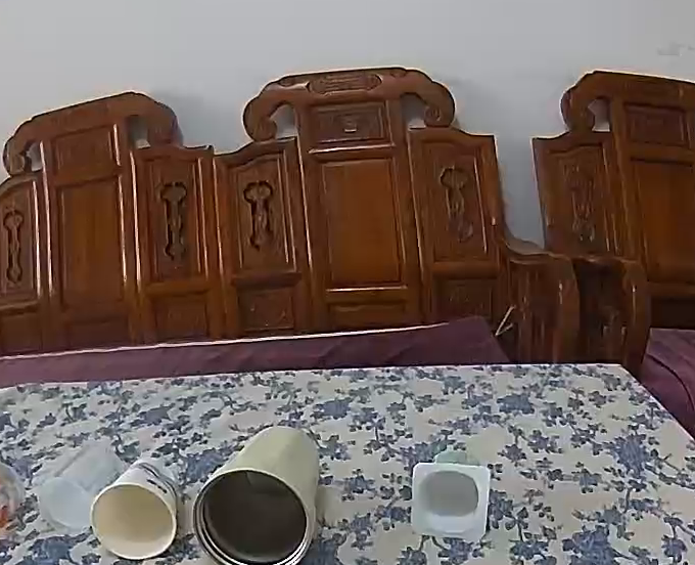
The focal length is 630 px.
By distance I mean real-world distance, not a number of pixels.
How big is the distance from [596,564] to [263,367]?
94.4 centimetres

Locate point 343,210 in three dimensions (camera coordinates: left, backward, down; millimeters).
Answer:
(5, -1580, -181)

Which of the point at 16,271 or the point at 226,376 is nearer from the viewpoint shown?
the point at 226,376

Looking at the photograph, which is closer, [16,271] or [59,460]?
[59,460]

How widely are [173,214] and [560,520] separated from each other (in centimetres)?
133.1

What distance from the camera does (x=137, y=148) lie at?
161.8 centimetres

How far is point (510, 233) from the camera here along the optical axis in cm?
151.6

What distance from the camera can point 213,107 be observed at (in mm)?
1638

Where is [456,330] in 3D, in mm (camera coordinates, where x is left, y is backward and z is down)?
(-252, -1446, 102)

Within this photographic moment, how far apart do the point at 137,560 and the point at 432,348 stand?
0.942 meters

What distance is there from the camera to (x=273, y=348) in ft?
4.627

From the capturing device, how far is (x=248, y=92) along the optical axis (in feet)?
5.344

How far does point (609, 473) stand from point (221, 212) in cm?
122.8

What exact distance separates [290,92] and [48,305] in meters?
0.873

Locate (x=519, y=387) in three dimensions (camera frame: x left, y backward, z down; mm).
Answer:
(-233, -819, 129)

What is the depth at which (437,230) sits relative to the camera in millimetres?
1556

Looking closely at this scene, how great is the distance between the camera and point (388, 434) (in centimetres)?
69.4

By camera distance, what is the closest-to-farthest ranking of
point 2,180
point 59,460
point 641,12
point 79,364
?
point 59,460 → point 79,364 → point 641,12 → point 2,180

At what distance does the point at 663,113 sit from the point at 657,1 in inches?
13.56

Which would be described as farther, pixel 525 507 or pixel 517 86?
pixel 517 86

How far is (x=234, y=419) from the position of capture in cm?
74.8

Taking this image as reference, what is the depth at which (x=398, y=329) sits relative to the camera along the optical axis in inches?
60.63

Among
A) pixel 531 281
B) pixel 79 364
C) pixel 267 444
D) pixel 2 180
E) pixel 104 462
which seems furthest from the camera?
pixel 2 180
